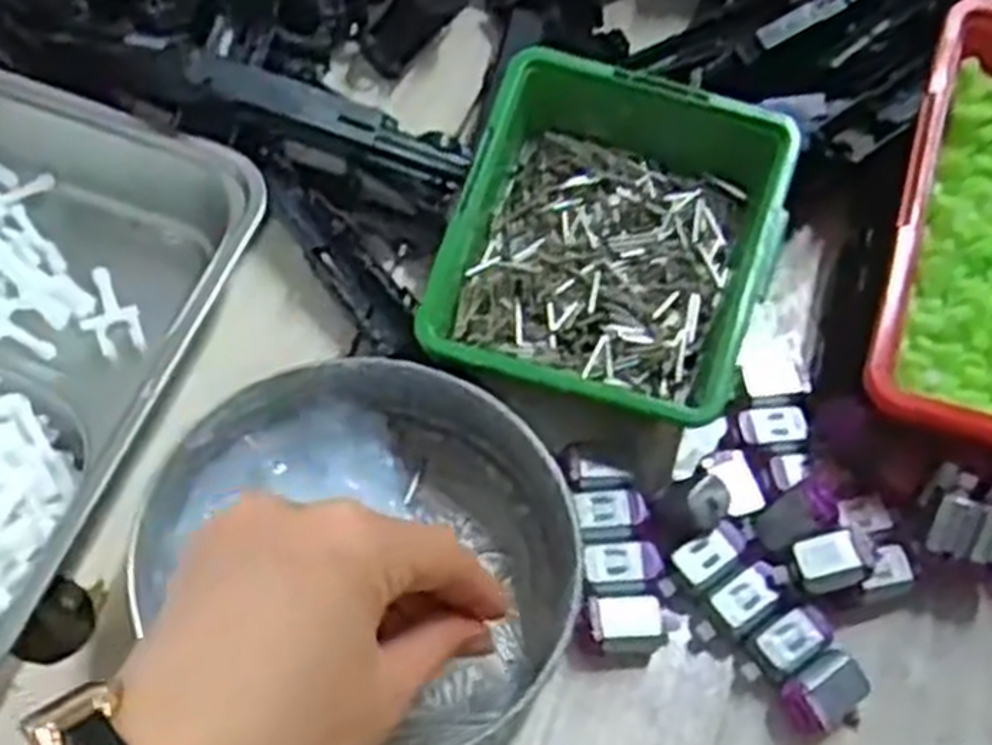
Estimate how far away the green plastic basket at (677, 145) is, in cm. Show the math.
Opposite edges: (656, 77), (560, 392)
True span: about 12.1 cm
Span in pixels = sqrt((656 - 560)^2 + (392 - 77)^2) = 329 px
Focal length: about 1140 px
Depth = focal length * true span / span in pixels = 1140 * 12.1 / 329 = 41.9 cm
